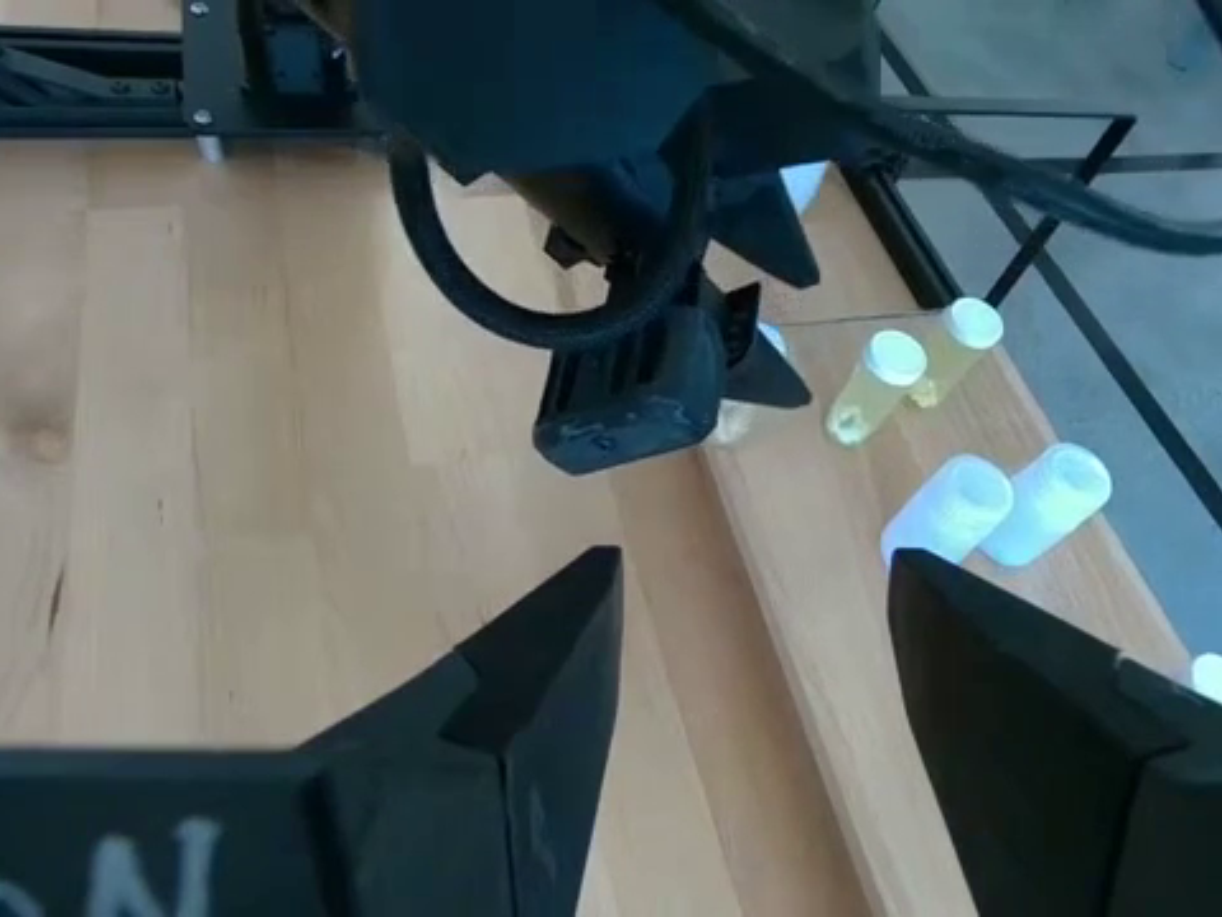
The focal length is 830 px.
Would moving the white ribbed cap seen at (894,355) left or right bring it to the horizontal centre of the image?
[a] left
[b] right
[a]
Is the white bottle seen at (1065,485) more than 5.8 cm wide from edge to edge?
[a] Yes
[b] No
[b]
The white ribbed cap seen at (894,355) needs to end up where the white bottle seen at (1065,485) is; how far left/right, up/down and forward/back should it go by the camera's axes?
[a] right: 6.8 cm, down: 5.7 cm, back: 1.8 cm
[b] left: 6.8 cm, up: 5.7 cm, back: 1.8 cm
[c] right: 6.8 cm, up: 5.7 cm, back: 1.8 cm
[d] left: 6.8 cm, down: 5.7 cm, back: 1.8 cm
[a]
